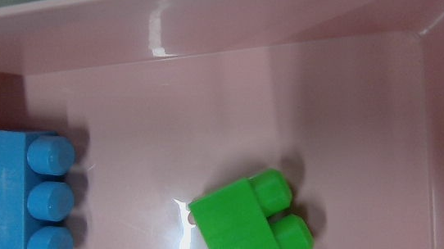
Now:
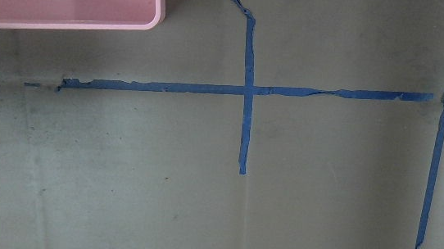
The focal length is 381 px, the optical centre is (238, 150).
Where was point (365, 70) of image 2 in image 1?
out of view
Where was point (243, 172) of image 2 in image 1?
out of view
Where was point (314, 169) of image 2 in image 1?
out of view
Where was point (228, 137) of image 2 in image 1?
out of view
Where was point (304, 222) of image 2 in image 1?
out of view
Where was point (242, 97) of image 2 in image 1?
out of view
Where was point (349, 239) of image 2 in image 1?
out of view
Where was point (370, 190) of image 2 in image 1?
out of view
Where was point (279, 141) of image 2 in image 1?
out of view
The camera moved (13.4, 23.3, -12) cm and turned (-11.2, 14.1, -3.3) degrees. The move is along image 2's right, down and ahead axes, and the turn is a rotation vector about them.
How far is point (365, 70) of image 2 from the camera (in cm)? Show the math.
In image 1: out of view, so can't triangulate
Estimated depth ≈ 43.9 cm
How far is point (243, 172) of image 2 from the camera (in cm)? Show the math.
In image 1: out of view, so can't triangulate
Estimated depth ≈ 46.5 cm
